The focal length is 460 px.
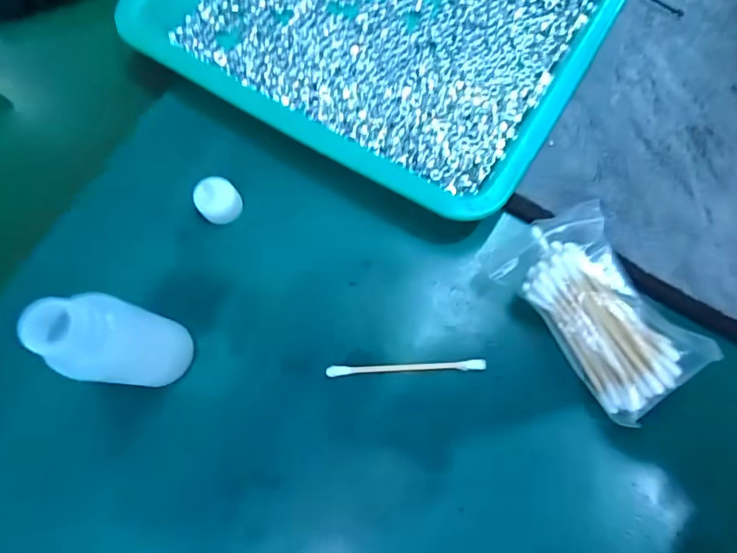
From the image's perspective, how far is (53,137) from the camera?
28.3 centimetres

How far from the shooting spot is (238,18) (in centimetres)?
26.2

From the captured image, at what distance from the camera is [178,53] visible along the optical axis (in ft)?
0.774

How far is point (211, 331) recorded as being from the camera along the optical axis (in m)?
0.218

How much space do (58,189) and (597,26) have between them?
1.021 ft

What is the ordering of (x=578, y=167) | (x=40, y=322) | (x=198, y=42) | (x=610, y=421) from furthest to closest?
1. (x=198, y=42)
2. (x=578, y=167)
3. (x=610, y=421)
4. (x=40, y=322)

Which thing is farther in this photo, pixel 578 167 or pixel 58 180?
pixel 58 180

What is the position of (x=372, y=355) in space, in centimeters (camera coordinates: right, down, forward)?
(0.3, 3.6, 21.0)

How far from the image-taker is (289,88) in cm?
23.9

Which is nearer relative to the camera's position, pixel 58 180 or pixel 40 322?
pixel 40 322

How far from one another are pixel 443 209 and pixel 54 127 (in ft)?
0.778

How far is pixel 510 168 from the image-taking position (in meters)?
0.204

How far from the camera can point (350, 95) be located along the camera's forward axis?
23.5 cm

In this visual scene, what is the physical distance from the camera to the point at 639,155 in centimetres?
22.7

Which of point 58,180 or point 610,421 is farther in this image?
point 58,180

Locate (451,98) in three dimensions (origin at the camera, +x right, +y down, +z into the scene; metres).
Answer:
(0.043, -0.091, 0.230)

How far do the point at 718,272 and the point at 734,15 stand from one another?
16.4 cm

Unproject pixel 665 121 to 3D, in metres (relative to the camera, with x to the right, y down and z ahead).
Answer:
(0.160, -0.084, 0.233)

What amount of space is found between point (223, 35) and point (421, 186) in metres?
0.147

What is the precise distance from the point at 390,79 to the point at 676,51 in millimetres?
164

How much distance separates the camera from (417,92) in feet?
0.763

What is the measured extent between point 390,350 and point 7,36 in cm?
29.7

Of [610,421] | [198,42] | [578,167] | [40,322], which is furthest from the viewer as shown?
[198,42]
